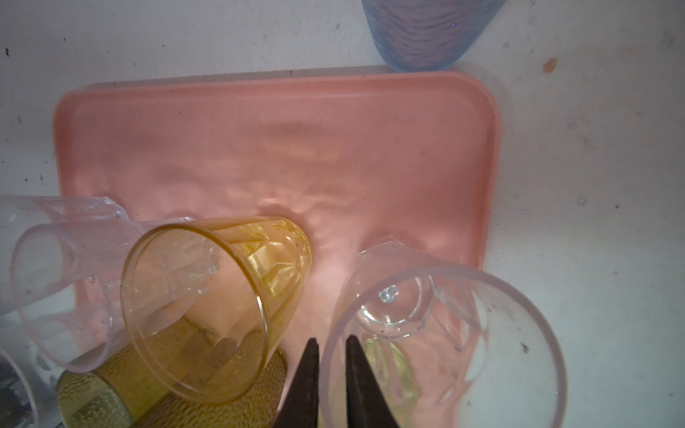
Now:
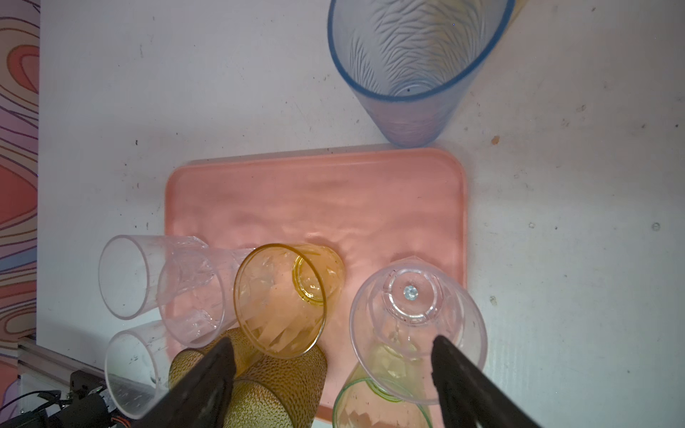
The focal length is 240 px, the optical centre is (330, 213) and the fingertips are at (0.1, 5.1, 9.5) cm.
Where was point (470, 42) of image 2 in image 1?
out of view
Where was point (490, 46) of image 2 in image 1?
out of view
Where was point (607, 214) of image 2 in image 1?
out of view
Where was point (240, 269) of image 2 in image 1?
[127, 262]
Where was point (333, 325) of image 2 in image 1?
[295, 322]
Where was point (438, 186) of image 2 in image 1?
[453, 137]
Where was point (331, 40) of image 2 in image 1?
out of view
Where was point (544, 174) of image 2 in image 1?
[618, 124]
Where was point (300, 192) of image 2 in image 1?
[250, 139]
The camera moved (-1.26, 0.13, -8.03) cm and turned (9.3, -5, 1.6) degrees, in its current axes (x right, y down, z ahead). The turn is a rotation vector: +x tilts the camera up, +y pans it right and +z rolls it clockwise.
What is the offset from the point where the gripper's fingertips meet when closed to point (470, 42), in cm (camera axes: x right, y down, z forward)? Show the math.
Same point in image 1: out of view, so can't triangulate
Depth by eye ≈ 13.7 cm
Right of the camera ≈ 8.0 cm
Down from the camera ≈ -9.2 cm
Offset = (right, down, depth) − fingertips = (8.0, -9.2, 13.7) − (0.1, 5.1, 9.5) = (7.9, -14.3, 4.2) cm
Between the fingers? no
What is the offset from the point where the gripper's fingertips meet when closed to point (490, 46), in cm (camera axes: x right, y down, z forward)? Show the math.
Same point in image 1: out of view, so can't triangulate
Depth by eye ≈ 9.9 cm
Right of the camera ≈ 6.6 cm
Down from the camera ≈ -6.4 cm
Offset = (right, down, depth) − fingertips = (6.6, -6.4, 9.9) − (0.1, 5.1, 9.5) = (6.5, -11.5, 0.4) cm
Between the fingers? no
